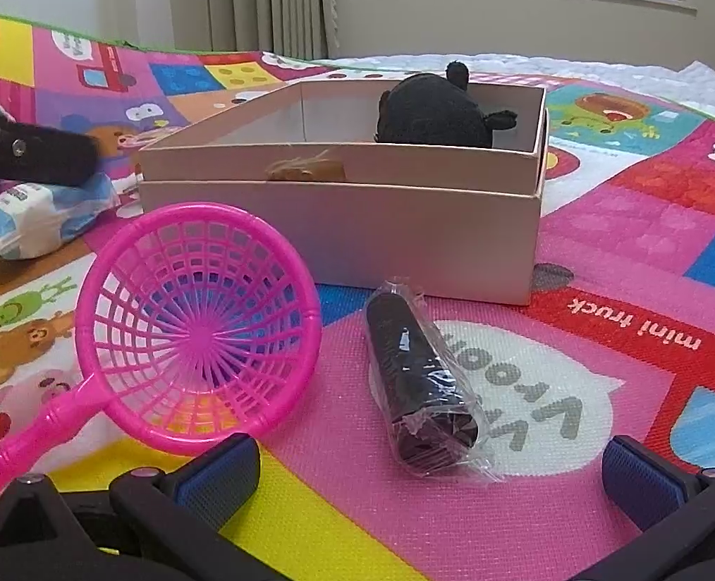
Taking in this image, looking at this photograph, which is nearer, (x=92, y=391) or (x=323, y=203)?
(x=92, y=391)

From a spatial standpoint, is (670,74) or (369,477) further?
(670,74)

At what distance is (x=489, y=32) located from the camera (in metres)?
1.889

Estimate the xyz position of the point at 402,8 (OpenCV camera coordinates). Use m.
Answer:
(0.148, -1.140, 1.903)

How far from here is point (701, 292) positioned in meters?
0.205

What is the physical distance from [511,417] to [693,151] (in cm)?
38.5

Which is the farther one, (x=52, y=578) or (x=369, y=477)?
(x=369, y=477)

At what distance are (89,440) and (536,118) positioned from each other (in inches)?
12.56

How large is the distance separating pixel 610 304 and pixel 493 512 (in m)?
0.120

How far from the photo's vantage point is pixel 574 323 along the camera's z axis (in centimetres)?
19.6

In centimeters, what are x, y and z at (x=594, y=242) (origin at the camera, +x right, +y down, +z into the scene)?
(12.6, -2.7, 26.1)

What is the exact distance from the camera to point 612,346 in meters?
0.179

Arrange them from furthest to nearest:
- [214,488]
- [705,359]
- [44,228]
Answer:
[44,228], [705,359], [214,488]

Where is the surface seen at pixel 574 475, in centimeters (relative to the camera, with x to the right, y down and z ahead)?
(6.0, 5.2, 13.2)

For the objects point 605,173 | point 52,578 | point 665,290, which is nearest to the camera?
point 52,578

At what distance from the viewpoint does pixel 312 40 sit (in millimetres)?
1896

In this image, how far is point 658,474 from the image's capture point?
92 millimetres

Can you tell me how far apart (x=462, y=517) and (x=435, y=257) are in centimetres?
11.5

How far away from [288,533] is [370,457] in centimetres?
3.4

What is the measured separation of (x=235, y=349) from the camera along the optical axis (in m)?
0.170

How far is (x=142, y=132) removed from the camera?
0.571 metres

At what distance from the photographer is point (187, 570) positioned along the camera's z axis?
0.060m
